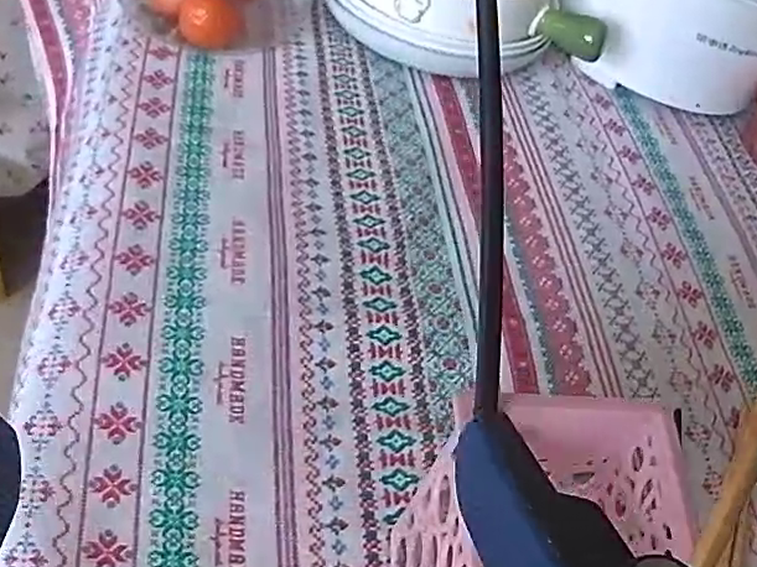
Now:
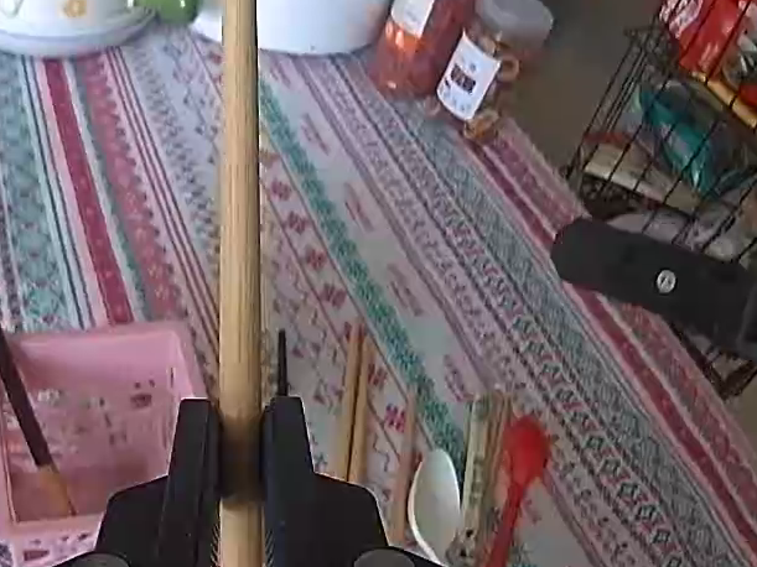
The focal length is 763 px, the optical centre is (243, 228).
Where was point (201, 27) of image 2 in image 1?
[589, 67]
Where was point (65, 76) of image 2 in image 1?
[457, 97]
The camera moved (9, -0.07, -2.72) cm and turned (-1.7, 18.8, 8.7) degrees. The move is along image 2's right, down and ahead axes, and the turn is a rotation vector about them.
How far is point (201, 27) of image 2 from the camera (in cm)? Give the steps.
In image 1: (589, 67)
Lens distortion: too large to triangulate
Depth by eye ≈ 60.1 cm
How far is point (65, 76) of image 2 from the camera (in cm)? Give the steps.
In image 1: (457, 97)
Lens distortion: too large to triangulate
Depth by eye ≈ 52.8 cm
